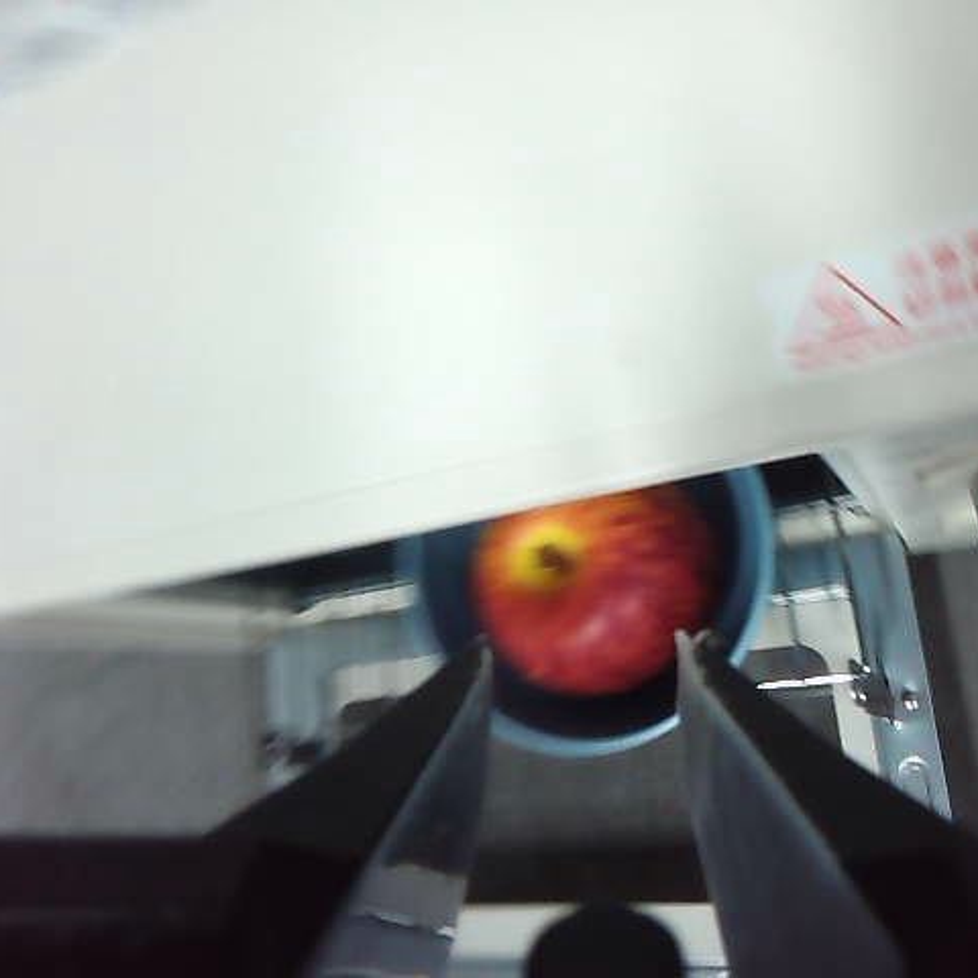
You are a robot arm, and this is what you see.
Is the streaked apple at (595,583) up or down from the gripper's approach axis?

down

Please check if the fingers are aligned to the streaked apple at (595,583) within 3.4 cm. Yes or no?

no

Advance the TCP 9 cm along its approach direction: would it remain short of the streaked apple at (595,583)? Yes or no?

yes

